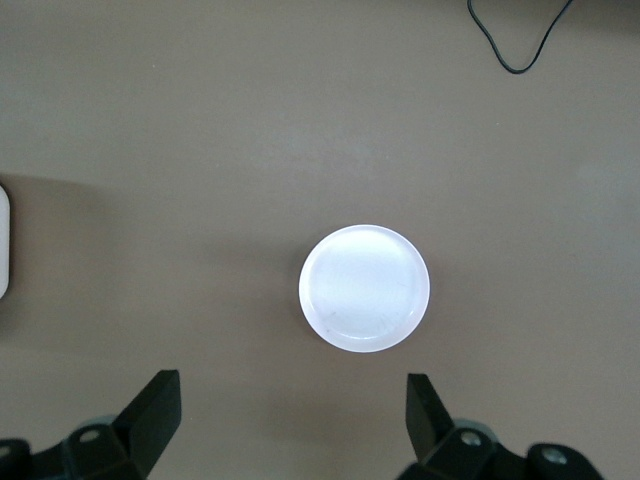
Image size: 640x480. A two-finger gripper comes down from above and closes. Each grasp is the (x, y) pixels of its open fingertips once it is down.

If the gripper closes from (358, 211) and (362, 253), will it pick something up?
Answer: Yes

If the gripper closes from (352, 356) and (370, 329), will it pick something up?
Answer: No

